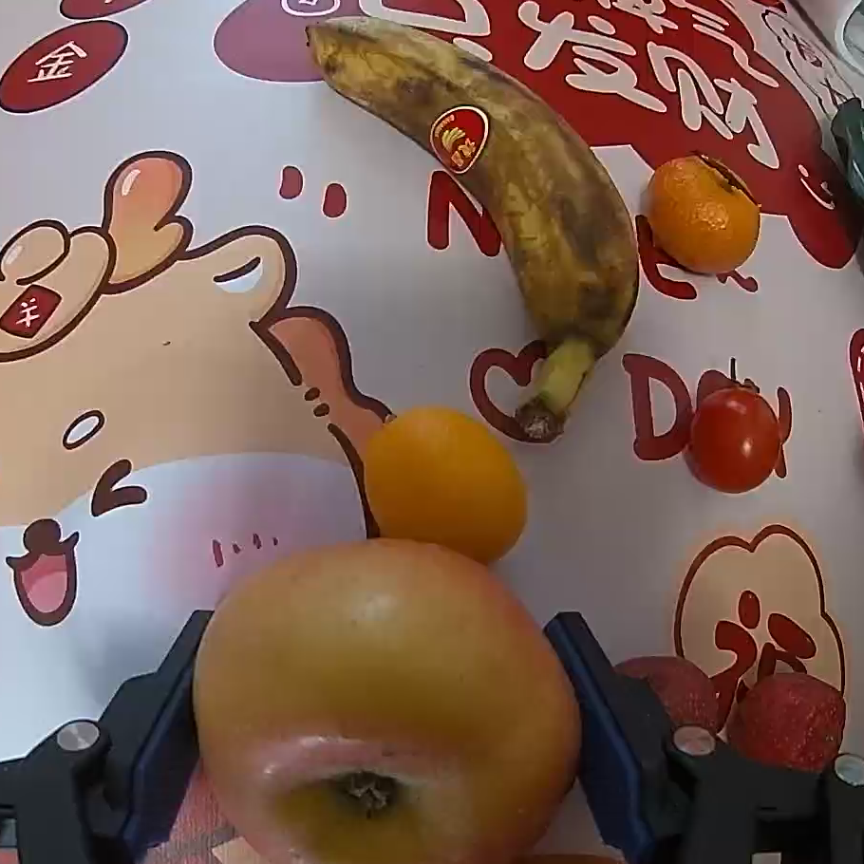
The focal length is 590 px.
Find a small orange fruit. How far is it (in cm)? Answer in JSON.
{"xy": [441, 479], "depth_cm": 11.1}
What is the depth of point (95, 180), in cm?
15.0
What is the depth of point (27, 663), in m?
0.116
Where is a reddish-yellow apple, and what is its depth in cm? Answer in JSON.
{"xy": [389, 728], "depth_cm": 6.7}
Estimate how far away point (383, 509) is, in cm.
11.7
